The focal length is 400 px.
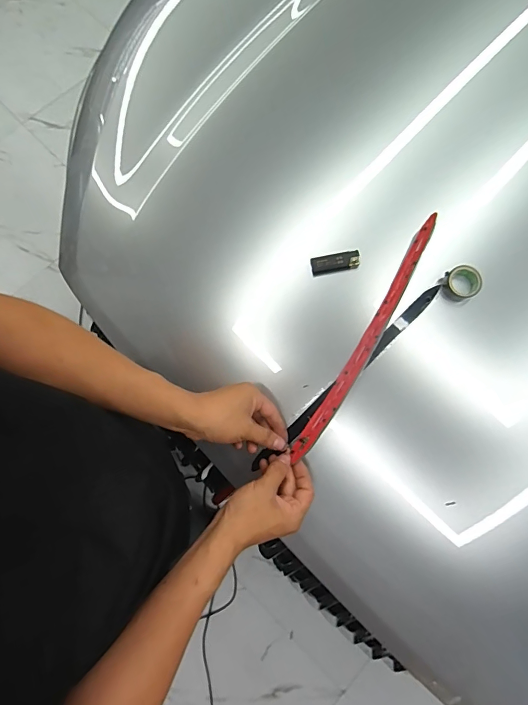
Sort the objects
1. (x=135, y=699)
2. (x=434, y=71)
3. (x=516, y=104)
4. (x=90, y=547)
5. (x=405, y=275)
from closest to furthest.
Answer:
(x=90, y=547) → (x=135, y=699) → (x=405, y=275) → (x=434, y=71) → (x=516, y=104)

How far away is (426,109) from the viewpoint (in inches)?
68.41

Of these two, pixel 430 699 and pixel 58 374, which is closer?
pixel 58 374

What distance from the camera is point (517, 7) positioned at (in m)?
1.660

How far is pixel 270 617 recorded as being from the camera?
1.357 meters

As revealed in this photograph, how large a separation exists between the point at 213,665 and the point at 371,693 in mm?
533

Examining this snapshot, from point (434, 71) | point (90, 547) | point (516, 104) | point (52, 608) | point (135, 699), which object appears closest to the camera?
point (52, 608)

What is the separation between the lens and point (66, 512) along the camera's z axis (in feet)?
1.029

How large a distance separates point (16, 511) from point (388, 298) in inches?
18.54

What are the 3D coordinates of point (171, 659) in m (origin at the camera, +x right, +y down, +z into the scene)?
(-0.091, 0.303, 0.390)

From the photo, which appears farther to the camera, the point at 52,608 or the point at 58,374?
the point at 58,374

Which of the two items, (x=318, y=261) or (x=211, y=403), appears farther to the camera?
(x=318, y=261)

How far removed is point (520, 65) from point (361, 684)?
8.910 ft

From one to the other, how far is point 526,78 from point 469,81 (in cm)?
27.5

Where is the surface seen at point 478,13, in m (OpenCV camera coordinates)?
(0.823, -1.297, 1.514)

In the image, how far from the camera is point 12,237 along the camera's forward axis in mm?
1602

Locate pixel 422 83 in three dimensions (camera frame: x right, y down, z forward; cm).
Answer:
(65.0, -110.4, 162.2)

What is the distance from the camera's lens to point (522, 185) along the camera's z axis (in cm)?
186.7

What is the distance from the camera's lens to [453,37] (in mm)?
1544

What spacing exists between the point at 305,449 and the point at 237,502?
11.4cm

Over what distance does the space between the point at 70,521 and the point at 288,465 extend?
0.275m

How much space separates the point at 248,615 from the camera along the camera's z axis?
1352 millimetres

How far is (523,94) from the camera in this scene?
190.2 cm
